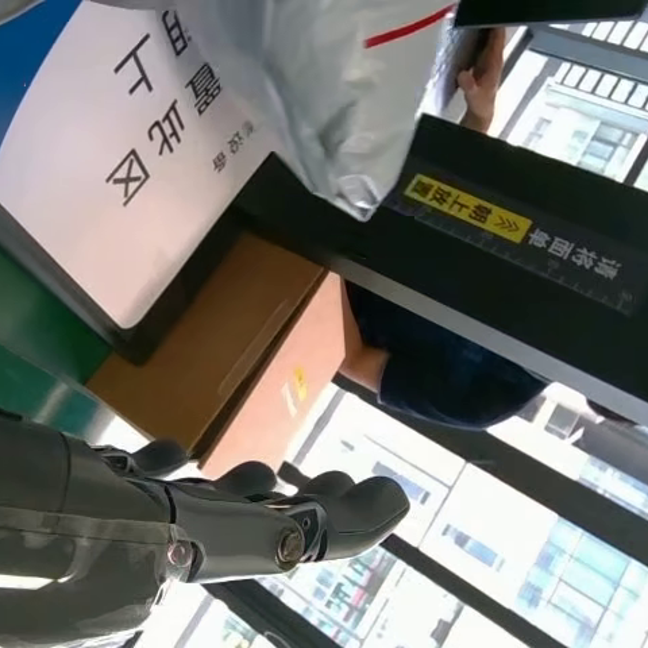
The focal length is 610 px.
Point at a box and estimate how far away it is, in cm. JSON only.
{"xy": [178, 394], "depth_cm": 45.5}
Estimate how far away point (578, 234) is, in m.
0.40
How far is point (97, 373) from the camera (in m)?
0.47
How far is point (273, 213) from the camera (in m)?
0.46
